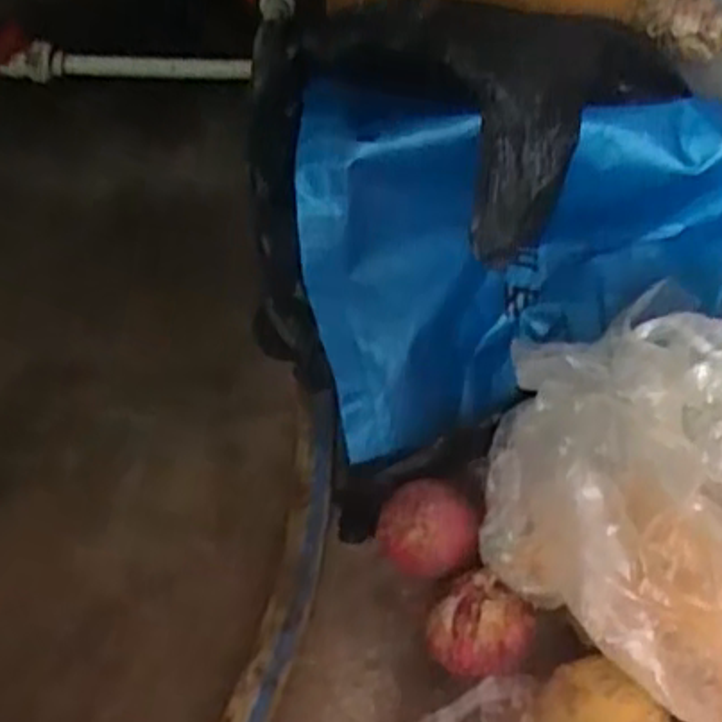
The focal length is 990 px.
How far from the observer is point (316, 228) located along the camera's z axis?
29.77 inches

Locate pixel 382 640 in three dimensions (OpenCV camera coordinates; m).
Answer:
(0.016, 0.203, 0.739)

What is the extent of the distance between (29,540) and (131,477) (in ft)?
0.285

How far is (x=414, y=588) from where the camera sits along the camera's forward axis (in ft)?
2.423

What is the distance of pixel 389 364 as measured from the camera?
76.0cm

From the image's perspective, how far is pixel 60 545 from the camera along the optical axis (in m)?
0.770

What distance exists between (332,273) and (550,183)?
0.180 meters

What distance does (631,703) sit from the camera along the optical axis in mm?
641

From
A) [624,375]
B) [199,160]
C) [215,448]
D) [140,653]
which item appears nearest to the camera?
[624,375]

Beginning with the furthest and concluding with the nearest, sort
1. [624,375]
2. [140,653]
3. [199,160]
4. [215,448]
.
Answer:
1. [199,160]
2. [215,448]
3. [140,653]
4. [624,375]

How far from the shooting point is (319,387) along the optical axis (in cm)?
81.6

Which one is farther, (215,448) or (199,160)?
(199,160)

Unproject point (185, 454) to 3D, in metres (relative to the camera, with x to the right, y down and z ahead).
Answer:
(-0.140, 0.074, 0.804)

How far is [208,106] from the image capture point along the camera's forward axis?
1.115 metres

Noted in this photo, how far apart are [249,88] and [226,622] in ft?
2.074

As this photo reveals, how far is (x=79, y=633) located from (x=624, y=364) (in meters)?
0.433

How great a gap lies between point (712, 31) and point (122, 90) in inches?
27.11

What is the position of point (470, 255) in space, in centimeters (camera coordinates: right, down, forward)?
(8.7, -8.5, 78.9)

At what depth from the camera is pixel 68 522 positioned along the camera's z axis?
77.7 cm

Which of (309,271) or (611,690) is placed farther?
(309,271)

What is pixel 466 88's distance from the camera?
77.1 centimetres

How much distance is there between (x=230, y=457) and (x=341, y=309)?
149 mm
